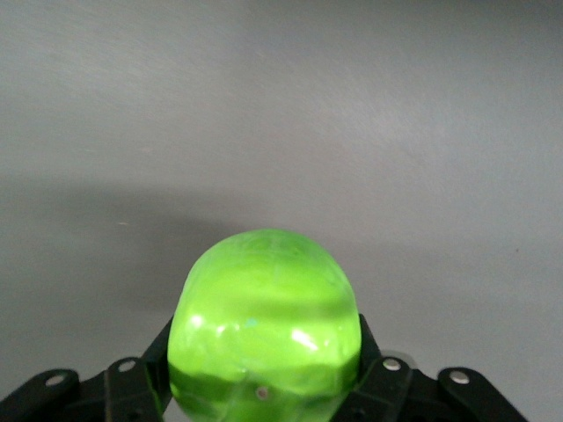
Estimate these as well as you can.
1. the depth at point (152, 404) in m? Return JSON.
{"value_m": 0.087}
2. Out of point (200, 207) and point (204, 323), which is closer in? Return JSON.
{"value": "point (204, 323)"}
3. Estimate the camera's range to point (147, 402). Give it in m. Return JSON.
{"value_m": 0.088}
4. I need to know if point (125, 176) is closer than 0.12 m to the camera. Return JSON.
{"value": false}
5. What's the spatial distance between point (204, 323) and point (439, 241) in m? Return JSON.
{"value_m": 0.238}
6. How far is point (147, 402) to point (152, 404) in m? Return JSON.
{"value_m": 0.002}
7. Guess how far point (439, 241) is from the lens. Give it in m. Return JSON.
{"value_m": 0.289}
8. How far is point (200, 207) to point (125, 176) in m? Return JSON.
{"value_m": 0.063}
